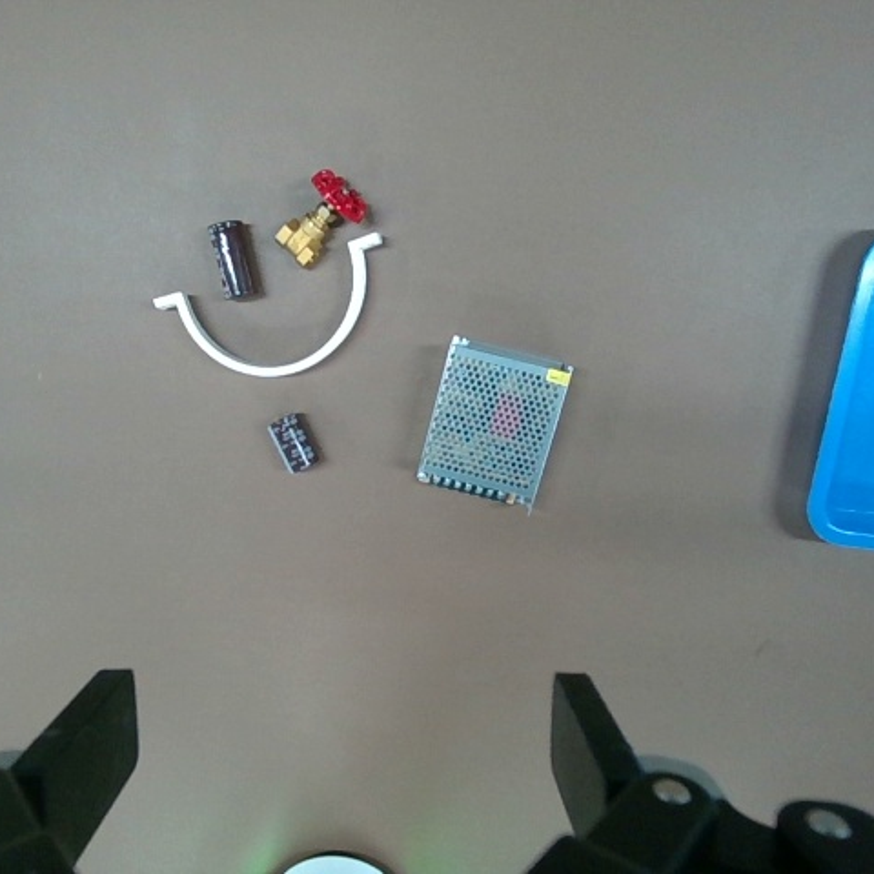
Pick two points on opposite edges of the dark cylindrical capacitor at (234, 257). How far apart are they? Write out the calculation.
Real size ≈ 6.1 cm
Endpoints: (225, 222), (244, 297)
Size in pixels = √((244 - 225)² + (297 - 222)²) = 77 px
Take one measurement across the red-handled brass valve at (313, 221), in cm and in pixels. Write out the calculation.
Real size ≈ 7.0 cm
Endpoints: (287, 248), (347, 187)
Size in pixels = √((347 - 287)² + (248 - 187)²) = 86 px
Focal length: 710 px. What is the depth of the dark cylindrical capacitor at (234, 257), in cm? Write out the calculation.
Distance from the camera = focal length × real size / size in pixels = 710 × 6.1 / 77 = 56.2 cm
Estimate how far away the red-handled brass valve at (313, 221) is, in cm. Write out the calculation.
Distance from the camera = focal length × real size / size in pixels = 710 × 7.0 / 86 = 57.8 cm
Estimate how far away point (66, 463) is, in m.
0.649
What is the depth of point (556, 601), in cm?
64.9
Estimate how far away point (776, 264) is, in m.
0.582
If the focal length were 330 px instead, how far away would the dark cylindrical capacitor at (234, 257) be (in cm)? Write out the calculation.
Distance from the camera = focal length × real size / size in pixels = 330 × 6.1 / 77 = 26.1 cm
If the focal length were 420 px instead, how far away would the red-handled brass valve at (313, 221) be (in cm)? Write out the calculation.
Distance from the camera = focal length × real size / size in pixels = 420 × 7.0 / 86 = 34.2 cm
